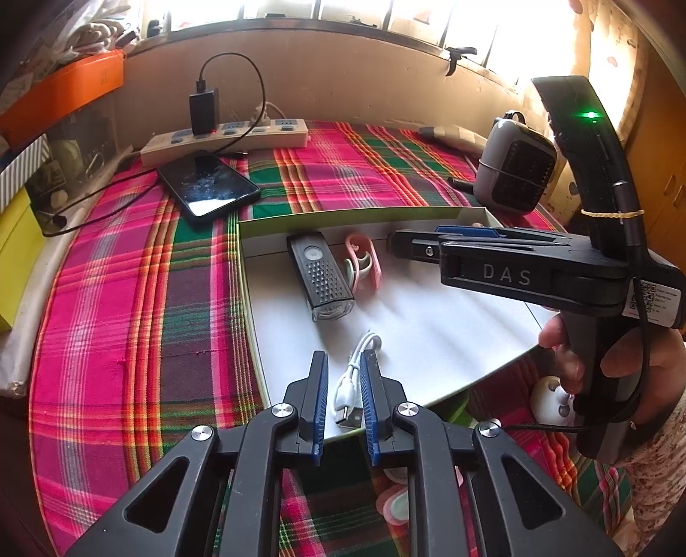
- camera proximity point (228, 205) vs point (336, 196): point (228, 205)
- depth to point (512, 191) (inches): 11.1
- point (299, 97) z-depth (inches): 15.9
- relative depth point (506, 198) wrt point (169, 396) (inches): 6.7
